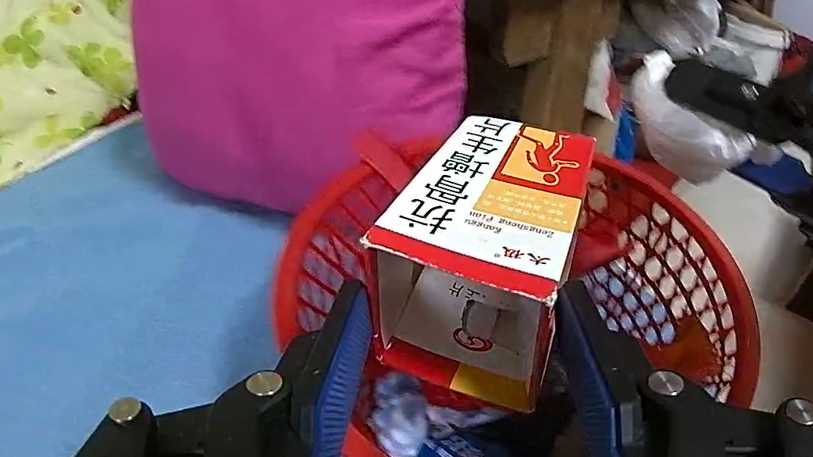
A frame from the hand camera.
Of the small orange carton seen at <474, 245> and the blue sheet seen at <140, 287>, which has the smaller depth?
The small orange carton.
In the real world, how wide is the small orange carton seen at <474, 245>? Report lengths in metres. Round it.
Around 0.05 m.
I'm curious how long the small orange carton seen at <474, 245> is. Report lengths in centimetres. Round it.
Around 9 cm.
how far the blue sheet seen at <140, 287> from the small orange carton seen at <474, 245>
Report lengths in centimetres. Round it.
Around 38 cm.
